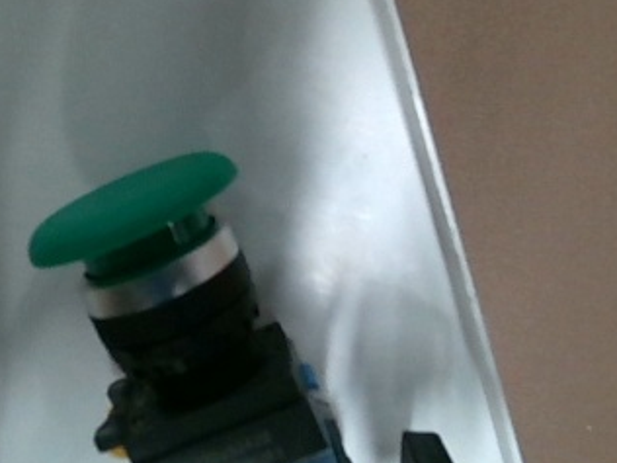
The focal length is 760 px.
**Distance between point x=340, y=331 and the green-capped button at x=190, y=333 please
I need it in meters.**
0.043 meters

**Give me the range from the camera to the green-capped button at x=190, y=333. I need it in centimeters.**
14.3 centimeters

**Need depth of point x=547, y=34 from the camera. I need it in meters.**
0.179 meters

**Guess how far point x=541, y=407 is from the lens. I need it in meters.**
0.200 meters

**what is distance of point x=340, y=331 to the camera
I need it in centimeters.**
17.5 centimeters

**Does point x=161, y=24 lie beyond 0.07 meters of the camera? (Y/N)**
Y

